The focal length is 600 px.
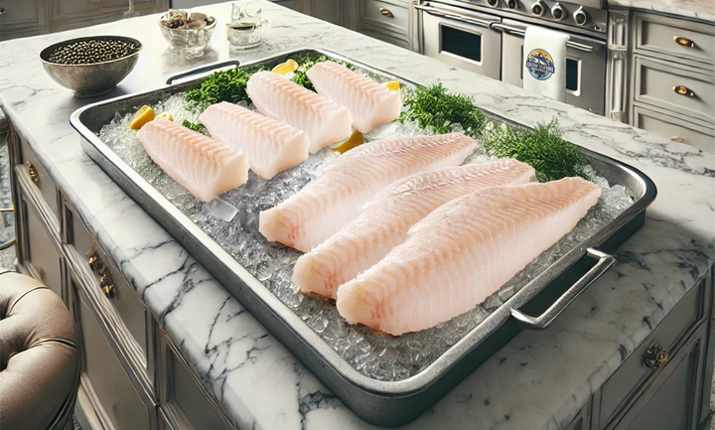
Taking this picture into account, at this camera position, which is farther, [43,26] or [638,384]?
[43,26]

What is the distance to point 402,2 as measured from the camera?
12.6ft

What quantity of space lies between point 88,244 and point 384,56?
1.08 meters

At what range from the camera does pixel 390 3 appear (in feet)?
13.0

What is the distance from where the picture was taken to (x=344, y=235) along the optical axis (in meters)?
0.88

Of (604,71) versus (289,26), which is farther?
(604,71)

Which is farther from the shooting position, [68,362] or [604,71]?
[604,71]

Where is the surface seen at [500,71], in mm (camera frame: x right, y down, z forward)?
(799, -802, 3314)

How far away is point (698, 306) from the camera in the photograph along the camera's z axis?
1.07 m

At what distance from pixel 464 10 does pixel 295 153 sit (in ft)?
8.36

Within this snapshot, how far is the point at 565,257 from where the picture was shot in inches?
32.6

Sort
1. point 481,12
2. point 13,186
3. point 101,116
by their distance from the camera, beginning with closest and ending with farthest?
point 101,116
point 13,186
point 481,12

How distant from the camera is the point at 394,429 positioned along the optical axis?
70cm

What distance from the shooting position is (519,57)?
315cm

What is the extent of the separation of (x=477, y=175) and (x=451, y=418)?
18.4 inches

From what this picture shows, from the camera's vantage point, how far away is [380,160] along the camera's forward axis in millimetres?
1109

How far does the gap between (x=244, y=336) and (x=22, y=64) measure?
1545mm

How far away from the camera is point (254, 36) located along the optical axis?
199 centimetres

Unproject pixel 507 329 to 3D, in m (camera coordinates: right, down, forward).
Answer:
(0.20, 0.15, 0.78)

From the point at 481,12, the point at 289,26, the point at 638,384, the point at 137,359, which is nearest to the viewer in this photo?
the point at 638,384

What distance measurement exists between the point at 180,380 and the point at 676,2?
8.14ft

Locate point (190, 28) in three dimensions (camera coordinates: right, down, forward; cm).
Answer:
(-54, -60, 192)

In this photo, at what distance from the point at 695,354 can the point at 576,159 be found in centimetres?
44
